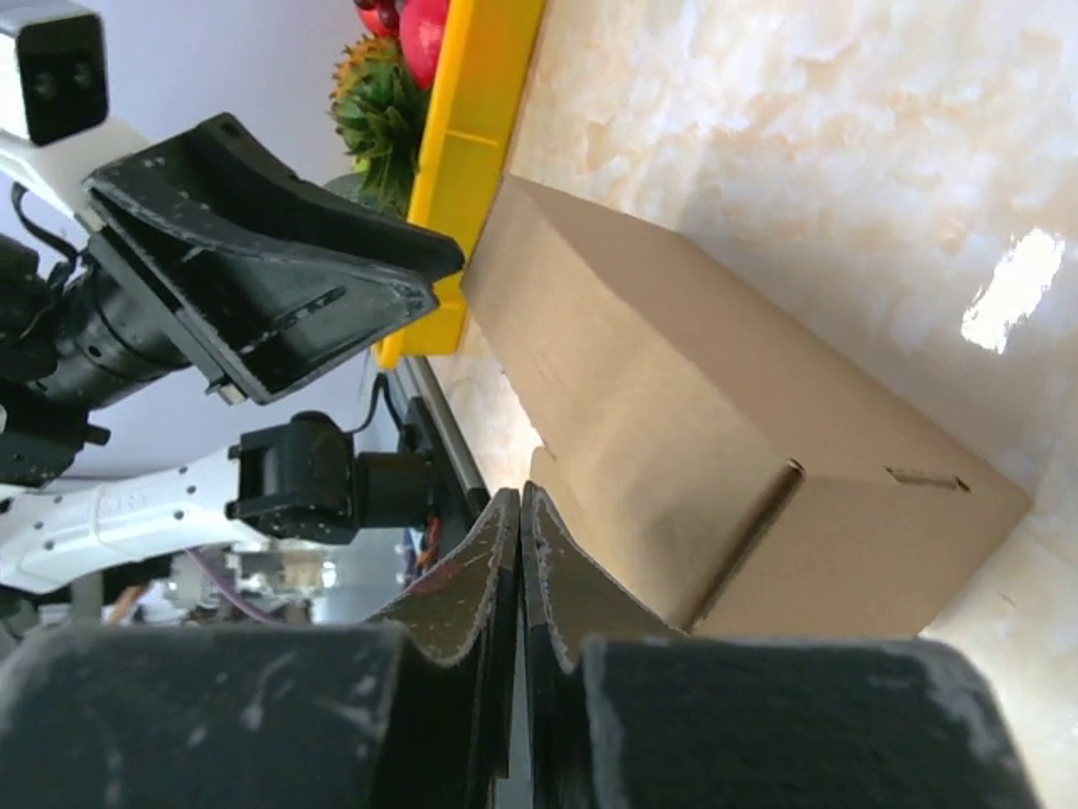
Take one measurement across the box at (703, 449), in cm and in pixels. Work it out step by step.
Physical size ≈ 19.3 cm
Opposite edges: (467, 273), (930, 619)
Apparent size = √((930 − 467)² + (619 − 273)²) = 578 px
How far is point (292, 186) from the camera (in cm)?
27.3
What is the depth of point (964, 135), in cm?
18.5
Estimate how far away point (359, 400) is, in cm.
84.5
